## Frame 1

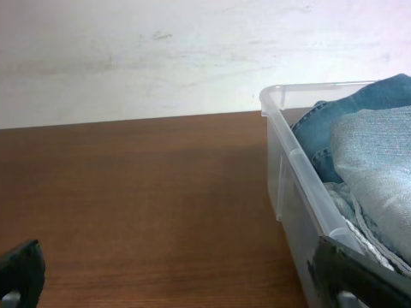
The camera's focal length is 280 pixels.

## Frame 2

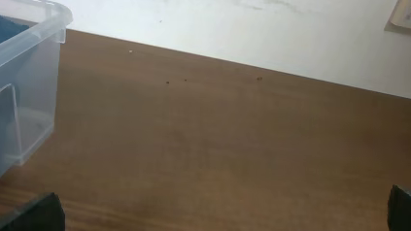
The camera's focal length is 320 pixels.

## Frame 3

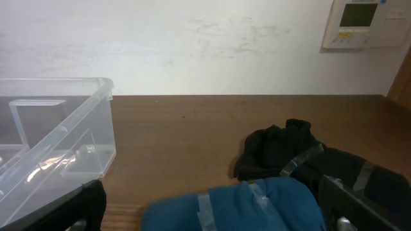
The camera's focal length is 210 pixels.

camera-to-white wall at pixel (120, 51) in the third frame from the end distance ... 55.2 cm
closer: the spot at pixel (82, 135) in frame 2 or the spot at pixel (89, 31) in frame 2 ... The spot at pixel (82, 135) in frame 2
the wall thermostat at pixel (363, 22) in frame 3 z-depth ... 54.9 cm
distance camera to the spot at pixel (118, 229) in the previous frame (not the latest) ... 28.1 cm
